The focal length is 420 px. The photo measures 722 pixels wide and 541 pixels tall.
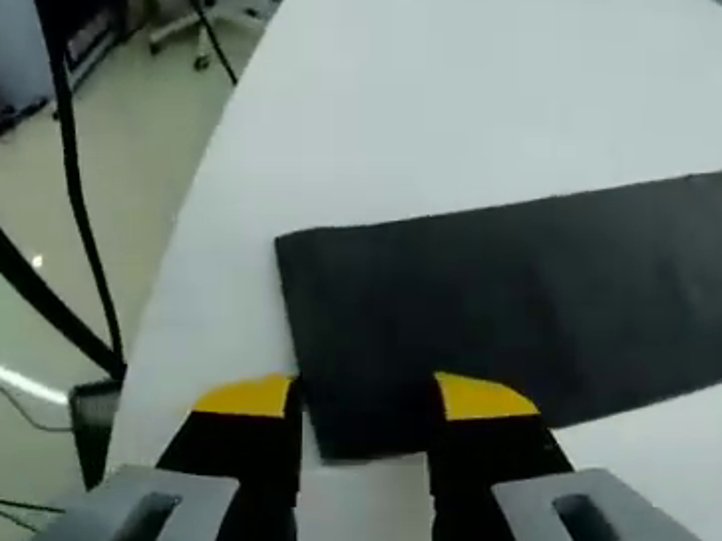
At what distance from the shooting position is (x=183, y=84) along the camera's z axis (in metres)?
1.50

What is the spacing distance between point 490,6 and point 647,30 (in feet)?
0.71

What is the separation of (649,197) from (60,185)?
1567 millimetres

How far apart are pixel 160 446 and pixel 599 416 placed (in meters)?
0.14

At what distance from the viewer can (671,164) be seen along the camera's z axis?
200mm

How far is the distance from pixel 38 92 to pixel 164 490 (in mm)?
2024

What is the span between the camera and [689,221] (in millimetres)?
172

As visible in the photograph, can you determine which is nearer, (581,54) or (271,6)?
(581,54)

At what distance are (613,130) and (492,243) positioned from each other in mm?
135

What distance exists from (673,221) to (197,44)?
205.2 cm

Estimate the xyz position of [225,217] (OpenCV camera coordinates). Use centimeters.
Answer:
(-5.4, -2.0, 16.1)

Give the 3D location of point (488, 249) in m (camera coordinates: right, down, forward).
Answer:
(0.049, -0.007, 0.158)

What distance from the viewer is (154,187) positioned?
1.19 meters

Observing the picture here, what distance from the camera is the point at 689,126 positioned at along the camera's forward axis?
0.23 meters

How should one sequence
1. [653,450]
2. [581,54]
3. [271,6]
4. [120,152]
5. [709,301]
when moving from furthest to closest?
1. [271,6]
2. [120,152]
3. [581,54]
4. [709,301]
5. [653,450]

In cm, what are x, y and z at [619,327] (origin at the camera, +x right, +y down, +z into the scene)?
(9.7, 2.6, 13.9)

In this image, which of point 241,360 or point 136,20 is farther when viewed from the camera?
point 136,20

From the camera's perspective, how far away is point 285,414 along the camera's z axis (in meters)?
0.09

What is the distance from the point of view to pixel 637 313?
14.3 cm

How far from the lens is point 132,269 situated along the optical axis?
103.5 centimetres

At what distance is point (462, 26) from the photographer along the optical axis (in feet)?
0.91

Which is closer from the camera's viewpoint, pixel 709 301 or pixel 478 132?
pixel 709 301

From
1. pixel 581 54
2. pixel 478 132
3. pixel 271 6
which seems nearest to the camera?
pixel 478 132
